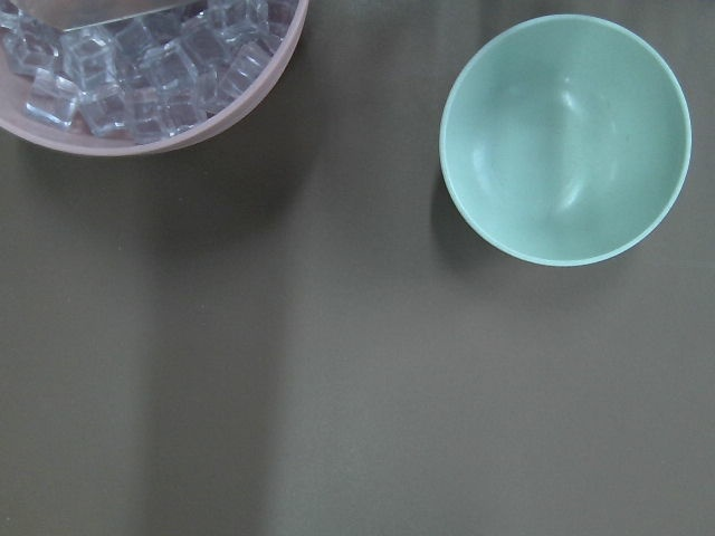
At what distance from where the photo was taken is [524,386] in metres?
0.341

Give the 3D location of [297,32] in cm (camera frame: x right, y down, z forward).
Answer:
(-3.0, -11.3, 24.9)

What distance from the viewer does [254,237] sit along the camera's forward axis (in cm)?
34.0

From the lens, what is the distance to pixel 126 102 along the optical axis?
0.287 metres

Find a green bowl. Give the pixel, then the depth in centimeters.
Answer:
(564, 134), 32.8 centimeters

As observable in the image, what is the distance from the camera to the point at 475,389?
0.342 meters

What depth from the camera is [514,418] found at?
0.342 meters

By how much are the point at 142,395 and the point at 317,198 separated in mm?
177

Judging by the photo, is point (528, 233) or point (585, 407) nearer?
point (528, 233)

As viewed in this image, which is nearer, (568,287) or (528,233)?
(528,233)

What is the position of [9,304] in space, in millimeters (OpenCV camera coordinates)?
(-234, 25, 345)

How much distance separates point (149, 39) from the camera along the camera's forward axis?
276mm

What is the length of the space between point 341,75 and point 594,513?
1.097 feet

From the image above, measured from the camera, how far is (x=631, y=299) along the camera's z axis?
337 mm

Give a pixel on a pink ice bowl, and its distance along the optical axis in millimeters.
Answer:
(146, 67), 280 millimeters

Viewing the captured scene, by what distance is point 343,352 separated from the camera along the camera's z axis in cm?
34.2

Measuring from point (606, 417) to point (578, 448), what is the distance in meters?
0.028

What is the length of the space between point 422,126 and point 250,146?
0.113 metres

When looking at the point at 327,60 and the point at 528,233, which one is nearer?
the point at 528,233
